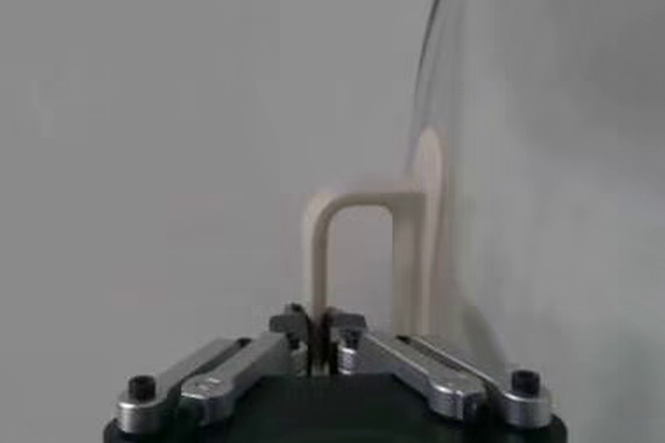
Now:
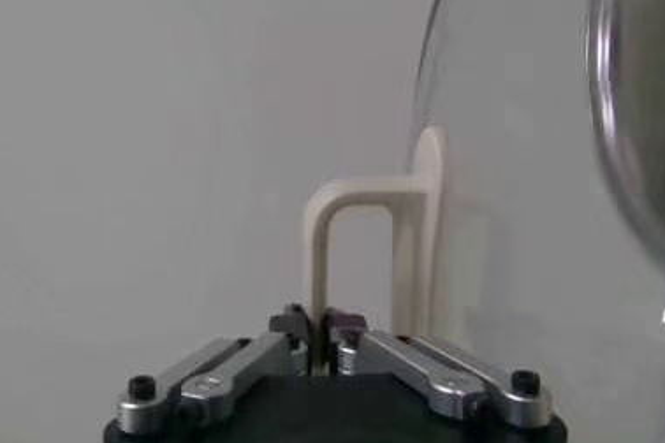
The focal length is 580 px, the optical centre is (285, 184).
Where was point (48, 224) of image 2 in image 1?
out of view
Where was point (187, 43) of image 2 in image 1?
out of view
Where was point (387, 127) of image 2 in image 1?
out of view
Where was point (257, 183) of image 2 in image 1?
out of view
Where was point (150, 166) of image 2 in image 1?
out of view
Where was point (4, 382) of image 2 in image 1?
out of view
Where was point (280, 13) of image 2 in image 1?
out of view
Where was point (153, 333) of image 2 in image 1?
out of view
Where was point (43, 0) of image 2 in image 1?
out of view
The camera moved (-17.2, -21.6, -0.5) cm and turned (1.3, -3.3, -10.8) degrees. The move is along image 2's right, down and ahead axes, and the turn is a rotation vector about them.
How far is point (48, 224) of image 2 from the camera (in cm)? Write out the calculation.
Same point in image 1: out of view, so can't triangulate
Depth ≈ 54.8 cm
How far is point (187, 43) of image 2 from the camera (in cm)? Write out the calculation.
Same point in image 1: out of view, so can't triangulate
Depth ≈ 49.8 cm
